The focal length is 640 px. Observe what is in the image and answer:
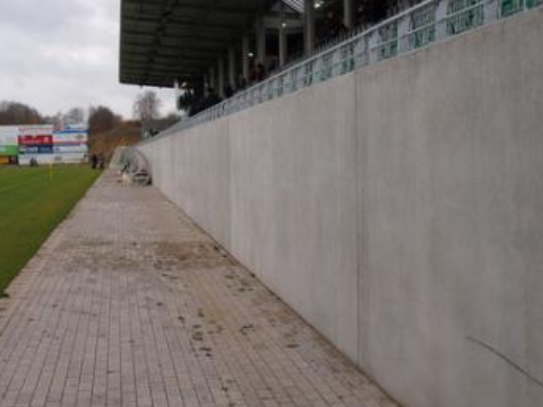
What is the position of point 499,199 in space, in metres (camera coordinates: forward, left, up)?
(4.08, -1.39, 0.02)

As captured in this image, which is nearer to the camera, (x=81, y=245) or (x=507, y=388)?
(x=507, y=388)

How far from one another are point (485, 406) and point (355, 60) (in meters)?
3.94

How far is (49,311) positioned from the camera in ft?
28.0

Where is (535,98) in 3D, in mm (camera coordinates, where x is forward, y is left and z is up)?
(3726, -1467, 588)

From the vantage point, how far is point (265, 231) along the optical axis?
34.2ft

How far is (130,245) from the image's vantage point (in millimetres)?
14916

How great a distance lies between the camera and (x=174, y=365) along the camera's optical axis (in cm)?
648

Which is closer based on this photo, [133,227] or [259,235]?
[259,235]

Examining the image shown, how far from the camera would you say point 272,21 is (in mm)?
31848

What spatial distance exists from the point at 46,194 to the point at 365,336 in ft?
94.6

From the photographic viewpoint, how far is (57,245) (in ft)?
48.3

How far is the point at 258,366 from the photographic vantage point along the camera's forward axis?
6.51 metres

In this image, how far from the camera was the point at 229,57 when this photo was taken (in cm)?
4221

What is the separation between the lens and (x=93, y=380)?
5.94m

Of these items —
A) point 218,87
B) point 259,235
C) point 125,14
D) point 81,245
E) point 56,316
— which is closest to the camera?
point 56,316

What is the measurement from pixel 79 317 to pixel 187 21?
93.5 feet

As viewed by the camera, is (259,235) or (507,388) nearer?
(507,388)

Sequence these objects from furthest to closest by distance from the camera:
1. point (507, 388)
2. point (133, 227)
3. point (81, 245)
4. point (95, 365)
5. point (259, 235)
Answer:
point (133, 227), point (81, 245), point (259, 235), point (95, 365), point (507, 388)

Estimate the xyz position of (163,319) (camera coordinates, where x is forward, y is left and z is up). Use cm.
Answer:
(830, 143, -153)

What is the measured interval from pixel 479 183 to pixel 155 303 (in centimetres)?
594

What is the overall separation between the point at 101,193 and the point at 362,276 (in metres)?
28.7

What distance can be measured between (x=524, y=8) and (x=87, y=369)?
16.2ft
